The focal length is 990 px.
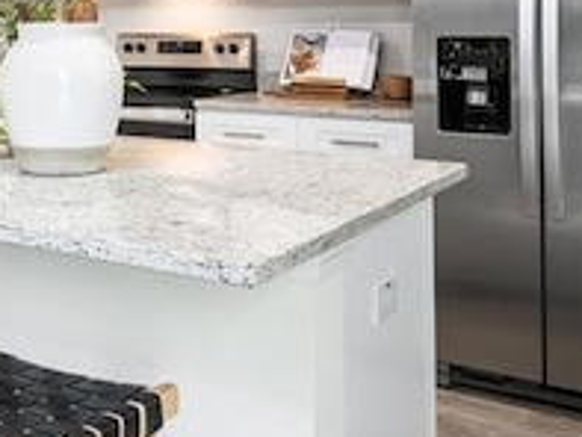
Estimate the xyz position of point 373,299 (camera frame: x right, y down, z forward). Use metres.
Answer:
(0.13, 0.14, 1.83)

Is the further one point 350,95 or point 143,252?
point 350,95

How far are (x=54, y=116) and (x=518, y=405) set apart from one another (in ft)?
7.30

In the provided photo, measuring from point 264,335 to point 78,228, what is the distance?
38 centimetres

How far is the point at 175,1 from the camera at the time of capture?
4849 mm

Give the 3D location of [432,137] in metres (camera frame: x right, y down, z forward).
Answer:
(0.46, -0.28, 3.55)

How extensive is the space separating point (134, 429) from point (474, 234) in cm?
229

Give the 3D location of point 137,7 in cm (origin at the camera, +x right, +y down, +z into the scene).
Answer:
(-78, -108, 495)

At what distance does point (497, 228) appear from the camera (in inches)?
137

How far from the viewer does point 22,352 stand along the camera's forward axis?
1.81 metres

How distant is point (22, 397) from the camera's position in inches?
55.6

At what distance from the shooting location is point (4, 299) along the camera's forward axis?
181 centimetres

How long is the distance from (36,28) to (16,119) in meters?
0.19

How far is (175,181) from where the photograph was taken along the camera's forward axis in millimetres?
1858

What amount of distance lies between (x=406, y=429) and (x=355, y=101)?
2255 mm

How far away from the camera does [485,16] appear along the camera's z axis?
3413mm

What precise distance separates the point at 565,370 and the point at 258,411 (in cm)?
203

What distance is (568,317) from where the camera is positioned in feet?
11.3

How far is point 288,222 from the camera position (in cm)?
151
